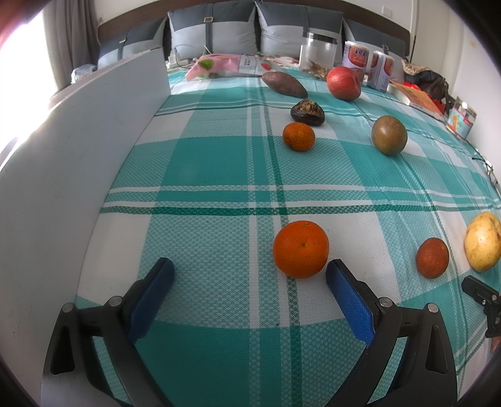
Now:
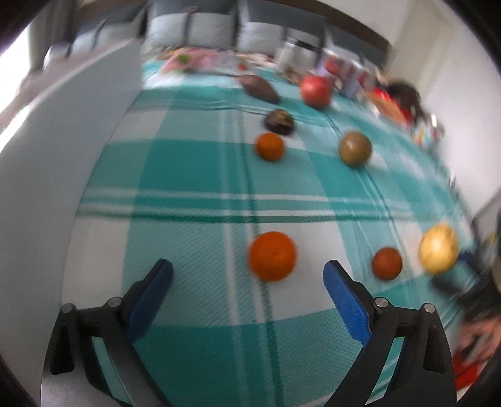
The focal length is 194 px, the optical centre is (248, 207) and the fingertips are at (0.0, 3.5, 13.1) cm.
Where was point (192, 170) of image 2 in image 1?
[217, 164]
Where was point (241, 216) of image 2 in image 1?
[268, 207]
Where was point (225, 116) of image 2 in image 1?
[251, 112]
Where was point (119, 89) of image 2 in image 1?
[144, 95]
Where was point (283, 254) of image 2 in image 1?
[312, 245]
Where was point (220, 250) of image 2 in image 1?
[243, 244]
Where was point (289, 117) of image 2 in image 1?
[317, 107]
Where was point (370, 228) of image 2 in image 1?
[412, 218]
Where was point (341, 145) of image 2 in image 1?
[374, 132]
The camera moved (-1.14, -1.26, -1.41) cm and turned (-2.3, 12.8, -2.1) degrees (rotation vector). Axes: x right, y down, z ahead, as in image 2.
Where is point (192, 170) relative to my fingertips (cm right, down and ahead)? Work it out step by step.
Same point in image 1: (217, 164)
Lens distortion: too large to triangulate
Depth ~ 17.2 cm
Right of the camera ~ -5.2 cm
Down from the camera ~ -3.4 cm
Offset = (right, down, depth) - fingertips = (-5.2, -3.4, 17.2) - (0.0, 3.5, 13.1) = (-5.2, -6.9, 4.1) cm
Between the fingers? no
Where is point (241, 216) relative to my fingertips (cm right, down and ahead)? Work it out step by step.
Same point in image 1: (268, 207)
Lens distortion: small
Without the rotation = (268, 207) rotated by (2.3, -12.8, 2.1) degrees = (225, 199)
Shift in y = 199 - 216 = -17 px
Pixels from centre = 199 - 207 = -8 px
Depth = (focal length * move down - pixels from centre * move ahead) / shift = (194 * (-1.26) - (-8) * (-1.41)) / (-17) = (-244.44 - 11.28) / (-17) = -255.72 / (-17) = 15.0 cm
Right of the camera = (x - centre x) * depth / focal length = (241 - 248) * 15.0 / 194 = -0.5 cm
Down from the camera = (y - centre y) * depth / focal length = (216 - 207) * 15.0 / 194 = 0.7 cm
Offset = (right, down, depth) - fingertips = (-0.5, 0.7, 15.0) - (0.0, 3.5, 13.1) = (-0.5, -2.8, 1.9) cm
Between the fingers? no
